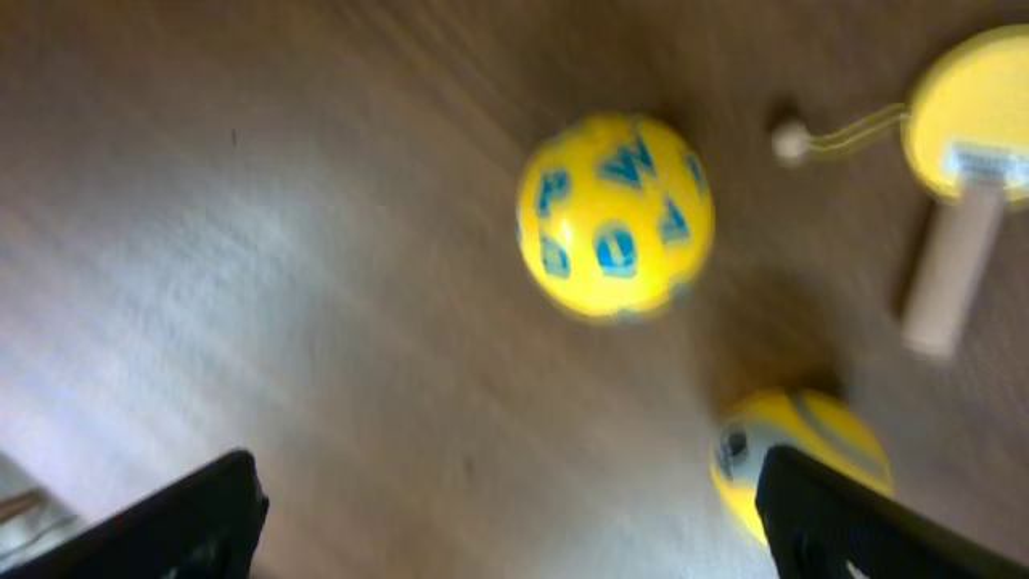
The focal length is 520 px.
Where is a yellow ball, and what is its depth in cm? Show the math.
Location: (616, 209)
Opposite edges: (606, 117), (624, 314)
Size in pixels = sqrt((624 - 606)**2 + (314 - 117)**2) = 198 px
Physical size ~ 6.1 cm
Distance = focal length * physical size / size in pixels = 520 * 6.1 / 198 = 16.0 cm
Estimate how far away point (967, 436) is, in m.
0.199
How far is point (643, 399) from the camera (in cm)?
22.9
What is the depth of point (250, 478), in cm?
9.1
